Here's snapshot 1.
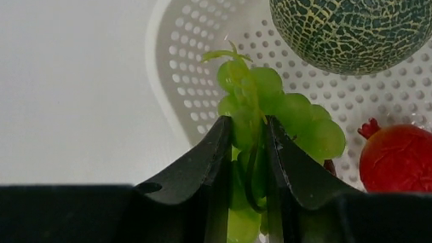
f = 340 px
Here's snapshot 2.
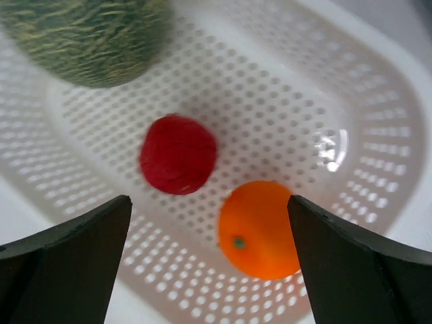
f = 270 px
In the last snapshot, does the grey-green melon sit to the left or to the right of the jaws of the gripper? left
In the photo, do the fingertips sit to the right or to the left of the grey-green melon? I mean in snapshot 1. left
